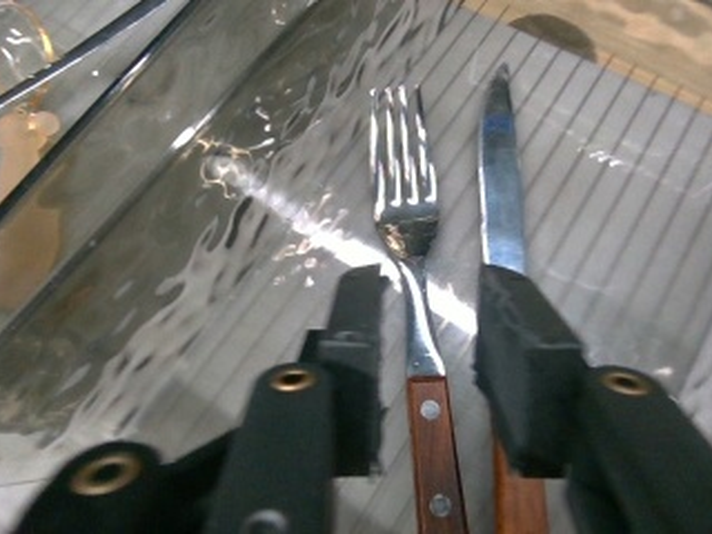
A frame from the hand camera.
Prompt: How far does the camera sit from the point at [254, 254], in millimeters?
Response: approx. 178mm

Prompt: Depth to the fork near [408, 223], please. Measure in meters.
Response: approx. 0.17m

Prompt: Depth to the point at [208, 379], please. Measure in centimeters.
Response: approx. 17cm

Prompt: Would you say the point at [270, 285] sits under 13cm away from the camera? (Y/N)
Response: N

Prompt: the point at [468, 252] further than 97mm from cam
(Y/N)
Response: Y

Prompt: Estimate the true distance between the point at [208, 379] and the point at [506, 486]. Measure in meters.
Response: approx. 0.10m

